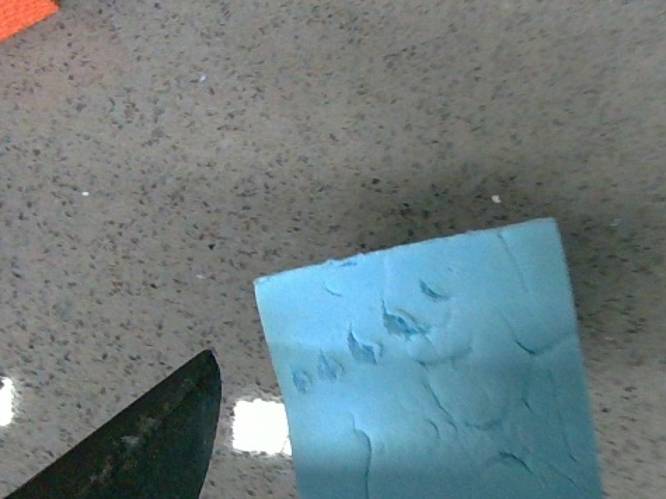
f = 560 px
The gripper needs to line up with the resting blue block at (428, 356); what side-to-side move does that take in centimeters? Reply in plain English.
Something like 0.3 centimetres to the left.
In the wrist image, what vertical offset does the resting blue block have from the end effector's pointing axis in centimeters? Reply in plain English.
Shift 0.6 centimetres up to line up.
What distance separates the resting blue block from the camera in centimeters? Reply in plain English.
Maybe 10.1 centimetres.
